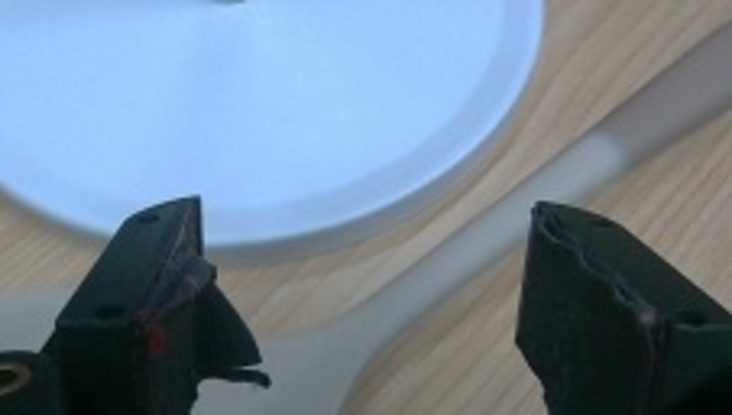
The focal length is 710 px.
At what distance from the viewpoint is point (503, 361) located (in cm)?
18.8

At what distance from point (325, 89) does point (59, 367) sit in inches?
6.48

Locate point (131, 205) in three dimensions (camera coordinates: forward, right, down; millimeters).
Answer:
(198, -68, 0)

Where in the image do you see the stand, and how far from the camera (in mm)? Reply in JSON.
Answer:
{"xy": [238, 40], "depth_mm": 233}

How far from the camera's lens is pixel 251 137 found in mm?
212

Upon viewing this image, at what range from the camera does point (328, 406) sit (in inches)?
6.68

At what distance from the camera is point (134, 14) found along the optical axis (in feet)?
0.784

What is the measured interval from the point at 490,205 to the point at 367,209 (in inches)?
1.44

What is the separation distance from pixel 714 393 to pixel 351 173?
13.9 cm

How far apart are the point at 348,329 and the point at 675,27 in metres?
0.162

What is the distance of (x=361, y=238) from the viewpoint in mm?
204

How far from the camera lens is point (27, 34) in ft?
0.762

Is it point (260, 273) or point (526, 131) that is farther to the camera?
point (526, 131)

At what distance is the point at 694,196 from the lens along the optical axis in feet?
0.715

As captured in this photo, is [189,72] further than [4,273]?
Yes

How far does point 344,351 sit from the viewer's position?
17.9 centimetres

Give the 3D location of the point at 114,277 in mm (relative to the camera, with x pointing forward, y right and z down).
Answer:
(79, -29, 8)

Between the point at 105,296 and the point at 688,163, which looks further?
the point at 688,163
